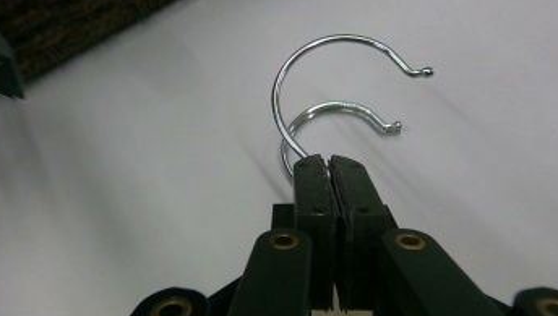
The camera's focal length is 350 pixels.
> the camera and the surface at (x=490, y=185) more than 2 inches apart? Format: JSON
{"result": true}
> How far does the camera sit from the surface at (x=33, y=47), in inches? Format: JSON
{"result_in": 7.3}
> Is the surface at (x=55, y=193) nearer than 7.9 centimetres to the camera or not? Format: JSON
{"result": false}
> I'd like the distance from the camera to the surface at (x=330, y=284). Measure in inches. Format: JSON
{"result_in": 3.1}
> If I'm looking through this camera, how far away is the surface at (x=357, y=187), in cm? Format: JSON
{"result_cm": 8.7}
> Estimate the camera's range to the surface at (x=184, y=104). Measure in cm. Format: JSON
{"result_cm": 18.0}
